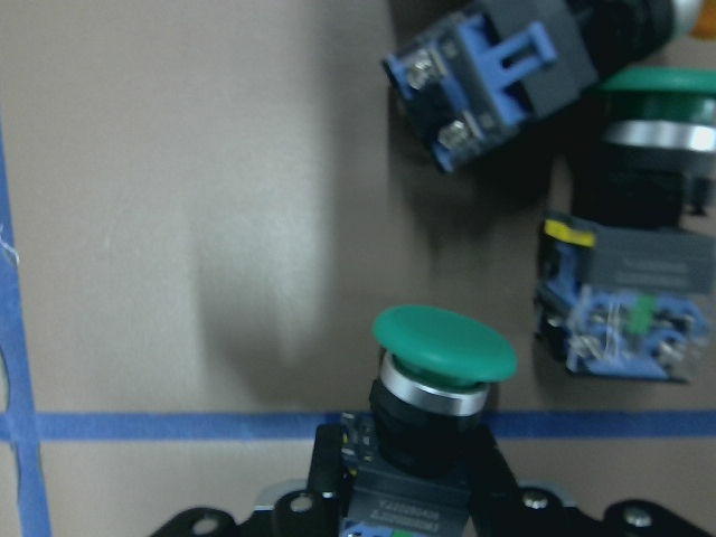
The point at <497, 462>: less than 20 cm from camera? Yes or no?
yes

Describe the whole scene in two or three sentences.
A black gripper at the bottom of the view is around a push-button switch with a green cap and a silver ring. Another green-capped switch and part of a third switch lie to the right on a plain greyish-beige surface. Strips of blue tape run across the surface and down its left side.

If I'm looking through this camera, how far away is the green-capped push-button located at <445, 346> (cm)? No need to be exact.
About 13 cm from the camera.

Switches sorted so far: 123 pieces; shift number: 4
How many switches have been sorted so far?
So far, 123 pieces have been sorted.

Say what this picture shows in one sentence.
A gripper is at a green push-button switch, with more switches nearby on a surface marked with blue tape.

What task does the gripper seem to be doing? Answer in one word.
Grasping

